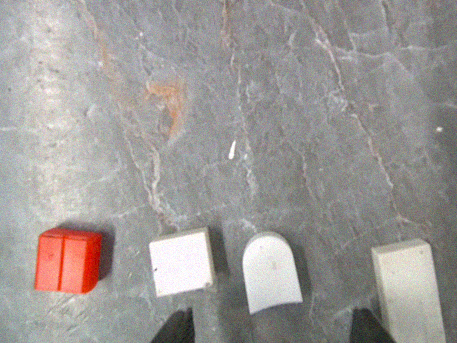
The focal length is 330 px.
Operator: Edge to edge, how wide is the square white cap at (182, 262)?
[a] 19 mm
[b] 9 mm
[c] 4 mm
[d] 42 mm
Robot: a
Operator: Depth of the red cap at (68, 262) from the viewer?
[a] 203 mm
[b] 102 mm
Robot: b
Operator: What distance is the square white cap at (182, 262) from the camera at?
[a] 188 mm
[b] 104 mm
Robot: b
